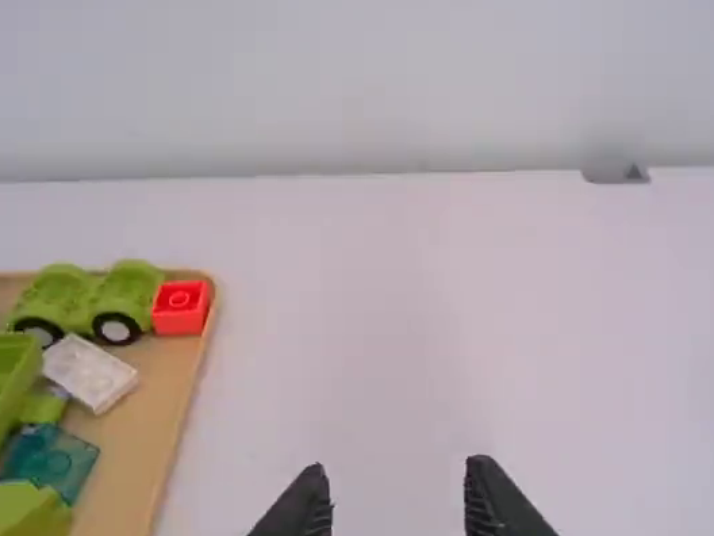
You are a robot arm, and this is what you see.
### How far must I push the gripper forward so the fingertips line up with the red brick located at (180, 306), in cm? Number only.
24.5

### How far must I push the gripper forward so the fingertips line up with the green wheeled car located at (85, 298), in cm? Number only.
24.7

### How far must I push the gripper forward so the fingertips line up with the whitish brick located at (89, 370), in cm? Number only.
19.9

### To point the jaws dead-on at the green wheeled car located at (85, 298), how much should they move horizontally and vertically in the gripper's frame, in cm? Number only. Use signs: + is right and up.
[-21.1, -8.5]

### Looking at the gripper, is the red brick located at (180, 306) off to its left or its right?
left

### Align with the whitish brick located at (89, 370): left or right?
left

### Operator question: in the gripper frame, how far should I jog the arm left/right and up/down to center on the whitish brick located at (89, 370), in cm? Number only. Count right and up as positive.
[-18.9, -10.9]

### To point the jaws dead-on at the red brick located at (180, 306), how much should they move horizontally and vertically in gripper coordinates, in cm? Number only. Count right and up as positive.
[-14.6, -8.9]

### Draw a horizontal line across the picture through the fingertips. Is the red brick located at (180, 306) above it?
yes

